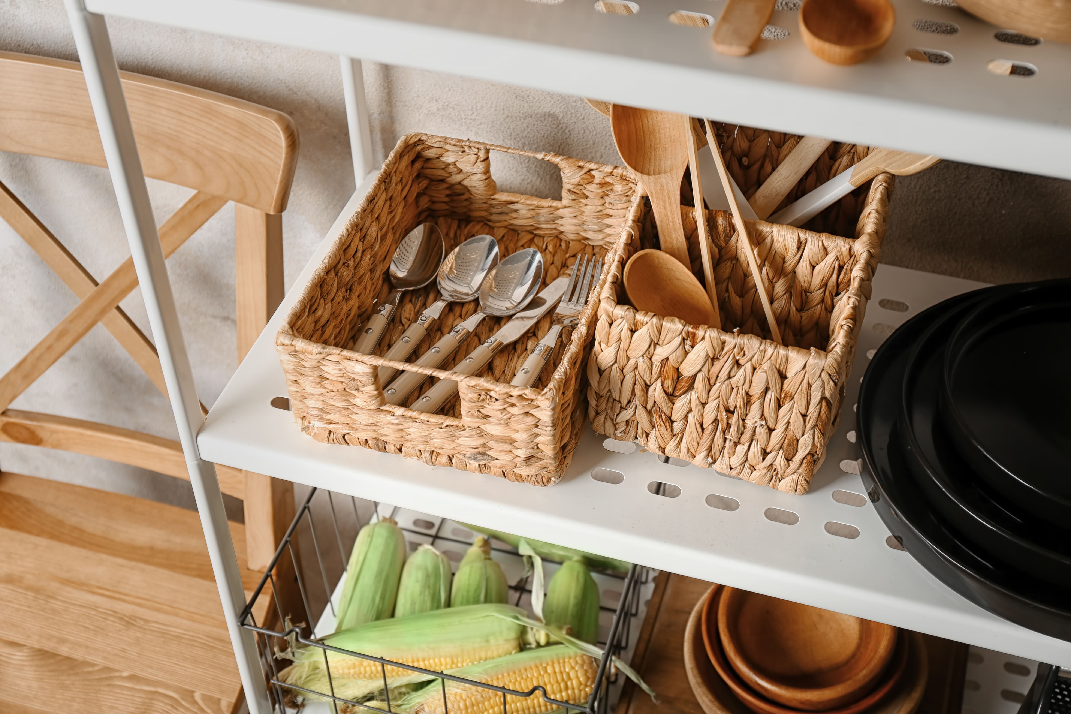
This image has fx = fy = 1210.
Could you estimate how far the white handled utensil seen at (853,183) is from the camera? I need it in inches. 32.6
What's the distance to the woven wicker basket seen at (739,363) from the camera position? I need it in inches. 30.4
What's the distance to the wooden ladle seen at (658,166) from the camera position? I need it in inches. 32.3
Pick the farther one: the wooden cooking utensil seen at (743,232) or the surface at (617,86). wooden cooking utensil seen at (743,232)
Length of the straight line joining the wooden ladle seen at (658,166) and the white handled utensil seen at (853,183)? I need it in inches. 5.3
